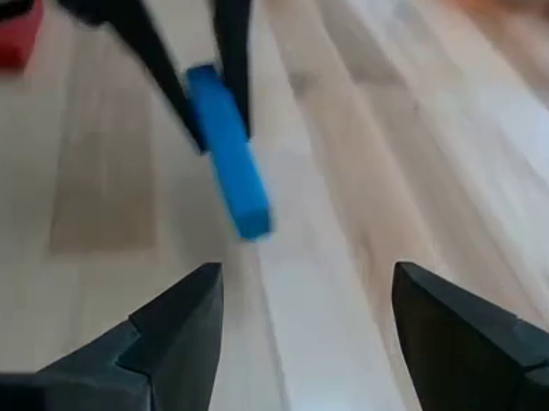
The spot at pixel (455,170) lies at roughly 26 cm from the camera.
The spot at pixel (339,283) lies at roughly 20 cm from the camera.
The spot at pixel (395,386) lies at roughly 17 cm from the camera.
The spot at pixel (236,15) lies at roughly 17 cm from the camera.
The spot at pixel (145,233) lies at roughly 20 cm from the camera.
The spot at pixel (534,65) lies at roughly 35 cm from the camera.
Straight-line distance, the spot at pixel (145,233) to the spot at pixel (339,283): 9 cm.
